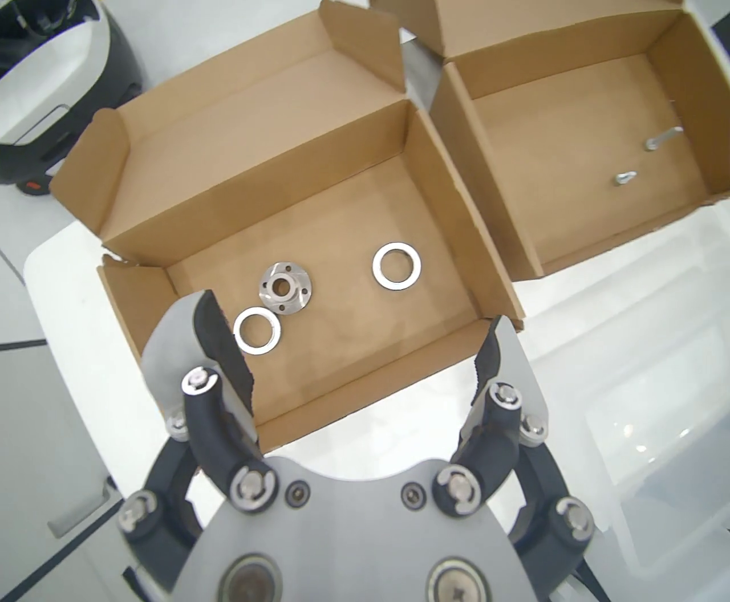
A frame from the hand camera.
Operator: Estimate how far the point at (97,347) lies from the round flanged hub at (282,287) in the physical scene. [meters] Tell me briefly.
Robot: ~0.228 metres
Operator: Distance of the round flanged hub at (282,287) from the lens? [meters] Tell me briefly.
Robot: 0.290 metres or so.
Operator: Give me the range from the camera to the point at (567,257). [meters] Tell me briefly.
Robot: Maybe 0.277 metres.
